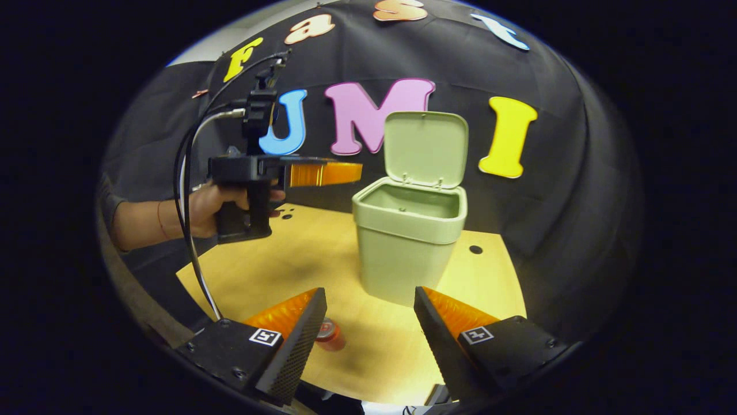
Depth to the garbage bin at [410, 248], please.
approximately 297 millimeters
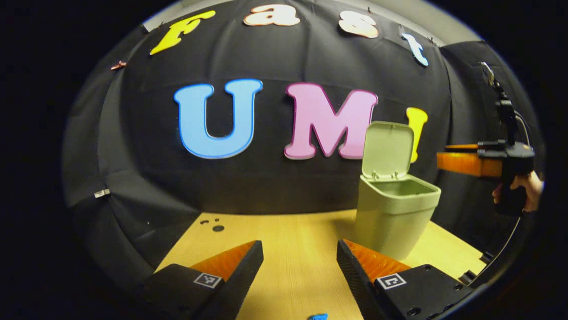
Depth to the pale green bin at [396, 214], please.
approximately 286 millimeters
